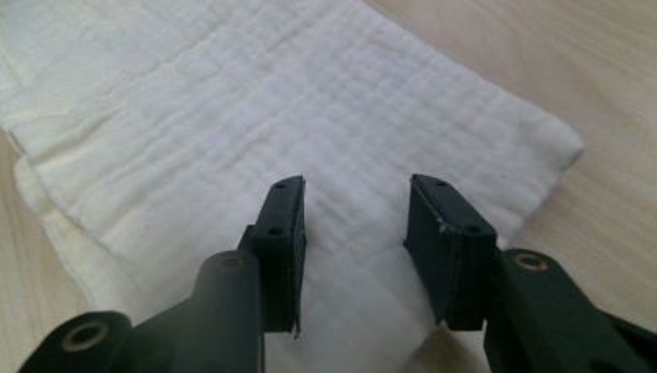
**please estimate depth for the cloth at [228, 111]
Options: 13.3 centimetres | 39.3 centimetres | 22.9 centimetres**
13.3 centimetres

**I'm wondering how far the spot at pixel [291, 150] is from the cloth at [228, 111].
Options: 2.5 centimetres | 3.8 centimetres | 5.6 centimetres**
3.8 centimetres

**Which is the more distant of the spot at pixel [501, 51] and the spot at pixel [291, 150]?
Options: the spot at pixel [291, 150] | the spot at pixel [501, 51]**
the spot at pixel [501, 51]

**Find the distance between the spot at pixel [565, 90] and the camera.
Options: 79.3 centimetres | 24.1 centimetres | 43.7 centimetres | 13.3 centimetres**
13.3 centimetres

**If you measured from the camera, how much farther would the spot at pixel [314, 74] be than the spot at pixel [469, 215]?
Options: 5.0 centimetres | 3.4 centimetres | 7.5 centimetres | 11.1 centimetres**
7.5 centimetres

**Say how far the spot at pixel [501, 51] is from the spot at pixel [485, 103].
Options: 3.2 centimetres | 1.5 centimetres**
3.2 centimetres

